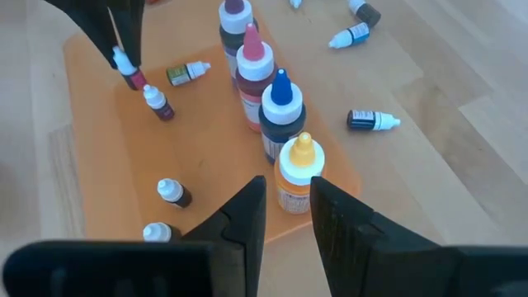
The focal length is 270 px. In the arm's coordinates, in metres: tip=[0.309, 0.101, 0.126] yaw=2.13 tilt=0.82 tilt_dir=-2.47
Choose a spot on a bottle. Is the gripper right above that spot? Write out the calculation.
Bottle: pixel (283, 110)
Going straight down, the gripper lands at: (294, 239)
Offset right in the image ≈ -0.003 m
Offset up in the image ≈ 0.068 m
Image right, in the arm's axes = (cos(yaw), sin(yaw)) = (cos(2.13), sin(2.13)) = (-0.531, 0.848)
Image up, in the arm's axes = (-sin(yaw), cos(yaw)) = (-0.848, -0.531)
Move = offset right · image right + offset up · image up = -0.003 · (-0.531, 0.848) + 0.068 · (-0.848, -0.531) = (-0.056, -0.039) m
Target = tip + move = (0.309, 0.101) + (-0.056, -0.039) = (0.253, 0.062) m
Length of the move = √((-0.056)² + (-0.039)²) = 0.068 m
Lined up (within 0.02 m)? 0.068 ≥ 0.02, so no
